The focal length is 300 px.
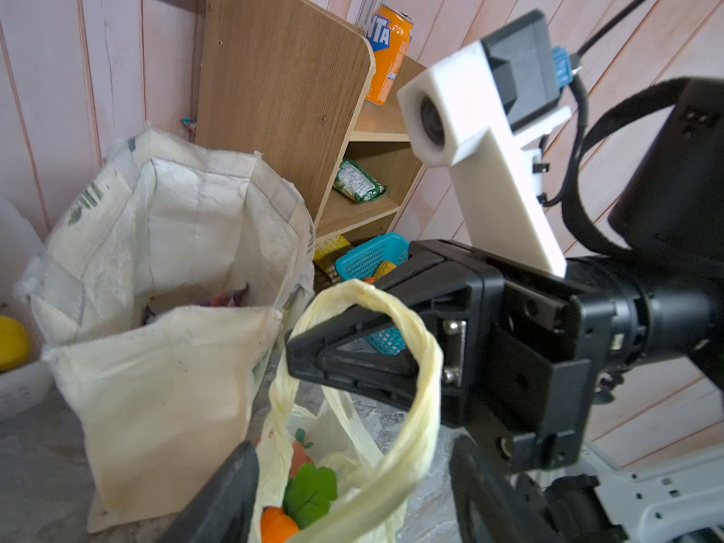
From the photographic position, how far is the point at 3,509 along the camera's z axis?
25.3 cm

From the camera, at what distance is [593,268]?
0.479 feet

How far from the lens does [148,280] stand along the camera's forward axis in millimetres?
420

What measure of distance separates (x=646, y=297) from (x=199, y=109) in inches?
21.72

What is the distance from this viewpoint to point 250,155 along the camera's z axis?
1.215ft

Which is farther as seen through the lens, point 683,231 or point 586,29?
point 586,29

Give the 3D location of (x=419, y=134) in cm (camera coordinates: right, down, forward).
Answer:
(2.3, -5.3, 12.8)

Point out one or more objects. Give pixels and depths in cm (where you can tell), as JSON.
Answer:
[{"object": "green leaf", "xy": [309, 494]}, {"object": "cream canvas tote", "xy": [164, 376], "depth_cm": 21.3}]

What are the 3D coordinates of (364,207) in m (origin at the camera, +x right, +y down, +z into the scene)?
(0.002, -0.115, 0.593)

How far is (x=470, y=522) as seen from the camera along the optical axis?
0.080 meters

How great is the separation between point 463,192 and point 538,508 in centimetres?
43.4

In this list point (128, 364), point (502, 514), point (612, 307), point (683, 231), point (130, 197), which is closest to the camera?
point (502, 514)

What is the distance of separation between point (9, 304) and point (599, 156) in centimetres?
88.7

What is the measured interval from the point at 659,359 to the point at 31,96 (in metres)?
0.639

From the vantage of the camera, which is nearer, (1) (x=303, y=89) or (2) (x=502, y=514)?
(2) (x=502, y=514)

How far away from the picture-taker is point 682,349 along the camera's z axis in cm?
15.1

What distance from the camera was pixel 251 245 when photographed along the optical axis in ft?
1.352

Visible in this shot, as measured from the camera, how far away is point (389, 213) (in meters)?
0.637
